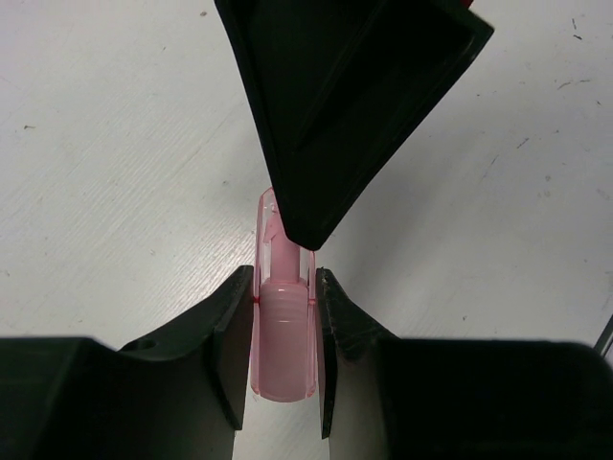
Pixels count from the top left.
* **depth order the point at (404,101) vs the point at (590,91) - farther:** the point at (590,91)
* **excess range of the point at (15,82) relative to the point at (260,444):** 70 mm
* **the point at (582,249) range from camera:** 335 mm
* **sensor-to-point at (218,279) distance:** 327 mm
* **the point at (55,142) depth estimate:** 354 mm
